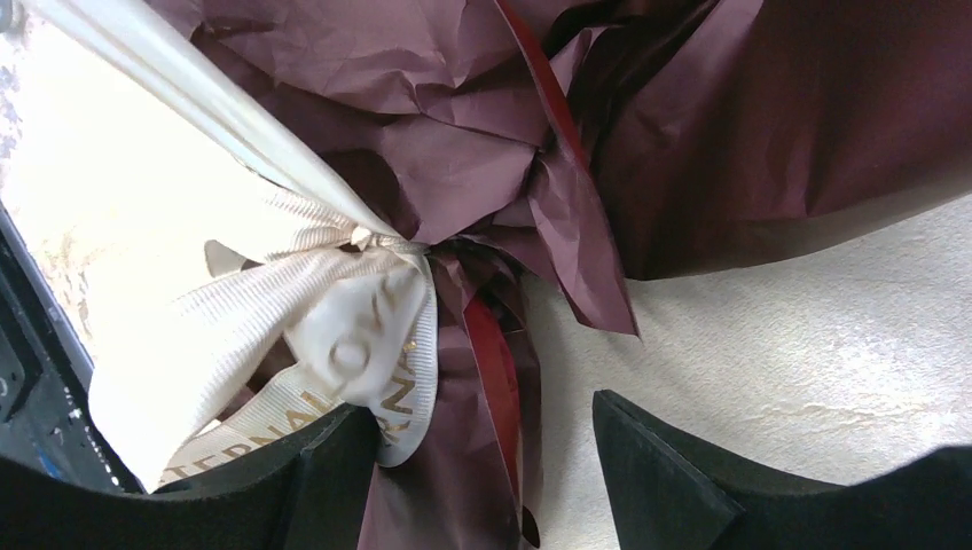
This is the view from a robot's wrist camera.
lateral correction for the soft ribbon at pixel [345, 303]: Left.
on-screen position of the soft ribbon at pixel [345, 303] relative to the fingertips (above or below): Above.
